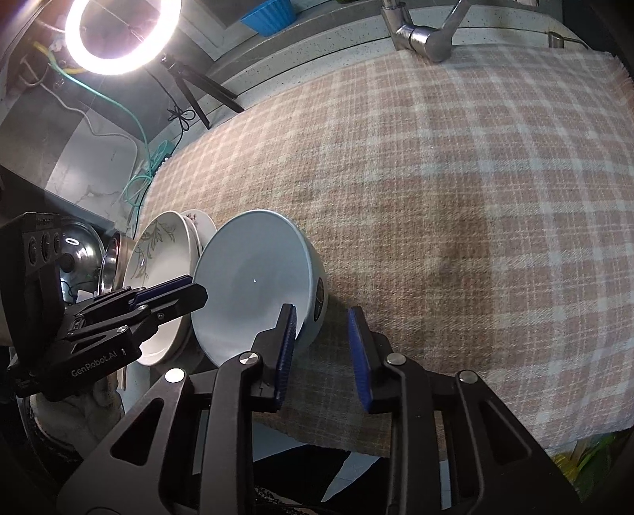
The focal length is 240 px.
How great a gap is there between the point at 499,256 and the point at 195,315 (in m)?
0.226

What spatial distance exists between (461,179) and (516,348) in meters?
0.131

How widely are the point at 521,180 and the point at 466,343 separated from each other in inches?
5.13

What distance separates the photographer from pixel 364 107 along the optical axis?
0.738ft

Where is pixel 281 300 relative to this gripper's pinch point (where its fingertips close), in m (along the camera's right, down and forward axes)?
(-0.026, -0.002, 0.035)

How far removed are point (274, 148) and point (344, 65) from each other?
0.736 ft

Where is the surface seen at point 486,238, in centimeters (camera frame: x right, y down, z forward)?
(11.8, -0.9, 14.2)

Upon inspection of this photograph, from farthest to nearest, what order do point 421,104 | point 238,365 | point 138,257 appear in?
point 138,257 → point 421,104 → point 238,365

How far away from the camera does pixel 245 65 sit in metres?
0.400

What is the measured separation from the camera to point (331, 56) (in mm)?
354

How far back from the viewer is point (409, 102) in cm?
20.1

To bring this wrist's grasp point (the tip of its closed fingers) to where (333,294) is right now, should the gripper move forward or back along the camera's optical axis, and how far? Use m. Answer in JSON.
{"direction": "forward", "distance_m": 0.054}

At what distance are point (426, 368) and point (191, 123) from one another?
73.0 centimetres

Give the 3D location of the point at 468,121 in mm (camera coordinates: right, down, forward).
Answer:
(135, -116, 167)

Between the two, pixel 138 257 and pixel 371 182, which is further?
pixel 138 257

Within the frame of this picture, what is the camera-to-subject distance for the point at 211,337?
6.20 inches

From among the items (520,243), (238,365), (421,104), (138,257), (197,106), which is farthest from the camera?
(197,106)

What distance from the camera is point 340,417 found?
151 mm

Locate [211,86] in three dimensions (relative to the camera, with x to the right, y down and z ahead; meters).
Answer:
(-0.208, -0.318, 0.361)

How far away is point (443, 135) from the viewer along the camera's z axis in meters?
0.175

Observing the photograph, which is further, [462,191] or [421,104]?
[421,104]

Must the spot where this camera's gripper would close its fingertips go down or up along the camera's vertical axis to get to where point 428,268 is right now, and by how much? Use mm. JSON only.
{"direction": "up", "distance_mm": 24}

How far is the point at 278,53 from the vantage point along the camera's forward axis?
36.3 cm

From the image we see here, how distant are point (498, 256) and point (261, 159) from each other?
0.856 feet

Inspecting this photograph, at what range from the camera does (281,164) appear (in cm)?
25.0

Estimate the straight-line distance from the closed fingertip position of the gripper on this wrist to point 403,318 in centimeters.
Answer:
6.3

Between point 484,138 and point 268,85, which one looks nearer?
point 484,138
